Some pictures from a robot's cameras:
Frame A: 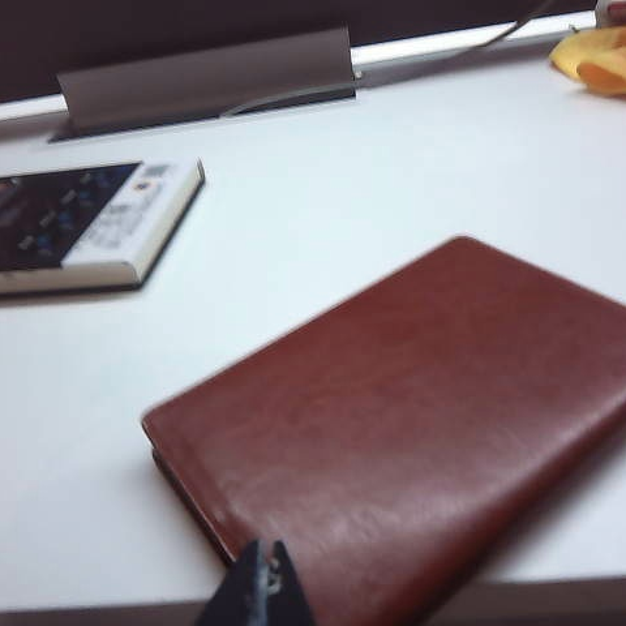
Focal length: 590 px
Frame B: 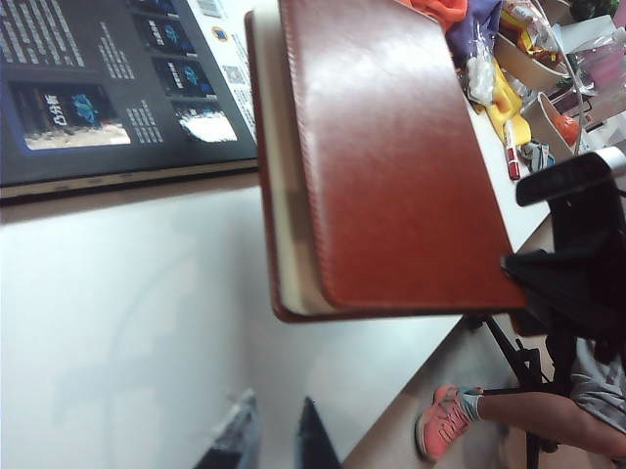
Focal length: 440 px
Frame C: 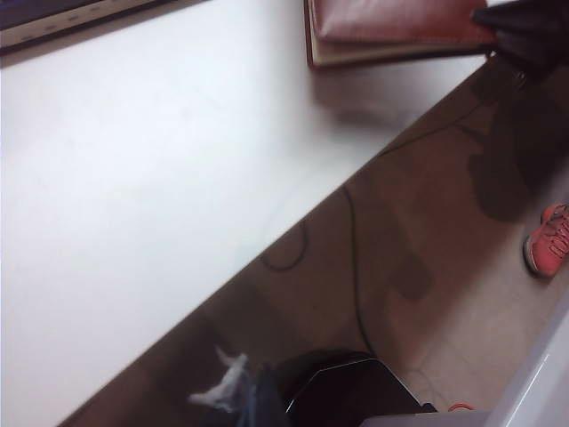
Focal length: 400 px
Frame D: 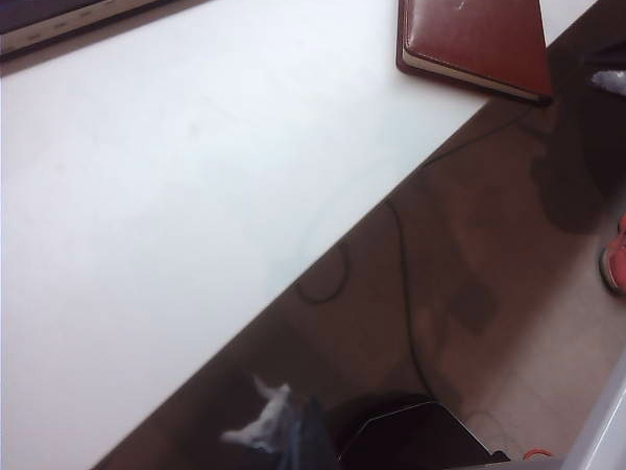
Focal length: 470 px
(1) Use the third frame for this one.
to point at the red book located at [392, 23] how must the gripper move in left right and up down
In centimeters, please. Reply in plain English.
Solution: Roughly 8.5 cm right and 5.6 cm up.
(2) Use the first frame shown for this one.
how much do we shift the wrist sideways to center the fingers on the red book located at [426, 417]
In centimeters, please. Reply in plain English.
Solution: Roughly 5.3 cm right for the red book located at [426, 417].
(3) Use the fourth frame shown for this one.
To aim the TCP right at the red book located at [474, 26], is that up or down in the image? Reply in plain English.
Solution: That's a move up.
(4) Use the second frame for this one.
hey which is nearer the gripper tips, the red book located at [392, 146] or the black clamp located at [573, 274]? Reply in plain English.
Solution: The red book is nearest.
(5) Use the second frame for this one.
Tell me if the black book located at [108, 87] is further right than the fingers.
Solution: no
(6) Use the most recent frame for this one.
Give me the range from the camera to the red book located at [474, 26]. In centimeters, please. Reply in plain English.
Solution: 43.2 cm.
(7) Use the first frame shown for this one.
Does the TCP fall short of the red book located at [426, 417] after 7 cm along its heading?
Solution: yes
